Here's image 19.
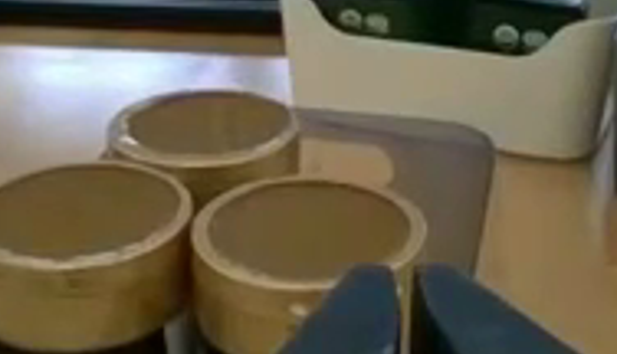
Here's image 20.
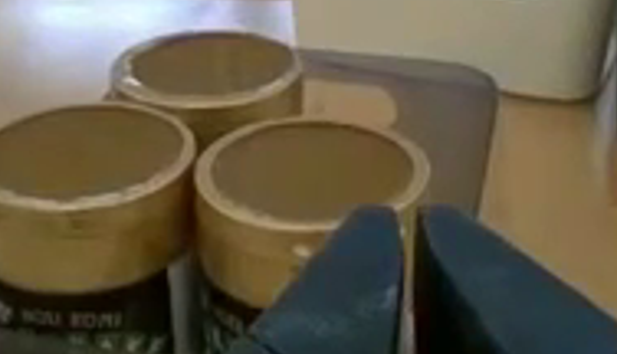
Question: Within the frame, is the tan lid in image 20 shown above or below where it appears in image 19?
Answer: Above.

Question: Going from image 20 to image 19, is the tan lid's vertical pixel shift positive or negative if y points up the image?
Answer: Negative.

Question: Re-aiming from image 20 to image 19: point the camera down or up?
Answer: Up.

